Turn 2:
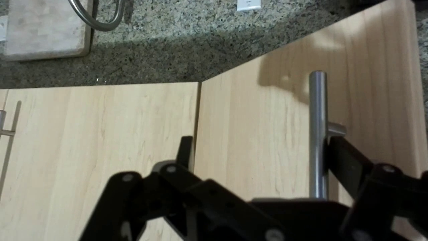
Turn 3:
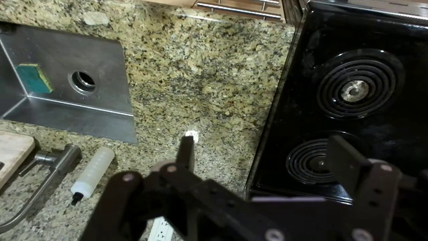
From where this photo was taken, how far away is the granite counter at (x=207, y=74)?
0.601 metres.
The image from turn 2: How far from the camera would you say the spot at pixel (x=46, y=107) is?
0.439 metres.
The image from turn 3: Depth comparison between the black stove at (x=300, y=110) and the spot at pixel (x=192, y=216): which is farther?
The black stove at (x=300, y=110).
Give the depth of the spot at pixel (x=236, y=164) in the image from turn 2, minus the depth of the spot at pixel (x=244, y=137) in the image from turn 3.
-0.407 metres.
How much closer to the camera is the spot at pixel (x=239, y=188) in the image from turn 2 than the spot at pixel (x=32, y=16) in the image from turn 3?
0.269 metres.
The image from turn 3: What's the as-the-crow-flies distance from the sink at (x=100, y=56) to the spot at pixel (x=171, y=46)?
0.343 metres.
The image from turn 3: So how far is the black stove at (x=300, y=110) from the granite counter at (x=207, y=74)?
0.239 metres.
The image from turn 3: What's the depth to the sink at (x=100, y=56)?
0.783 metres.
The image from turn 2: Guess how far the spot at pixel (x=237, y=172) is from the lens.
0.314 metres.
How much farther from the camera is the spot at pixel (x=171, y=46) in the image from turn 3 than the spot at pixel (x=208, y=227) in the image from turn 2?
0.466 metres.
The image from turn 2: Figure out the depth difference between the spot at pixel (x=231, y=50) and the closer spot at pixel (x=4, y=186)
0.260 metres.
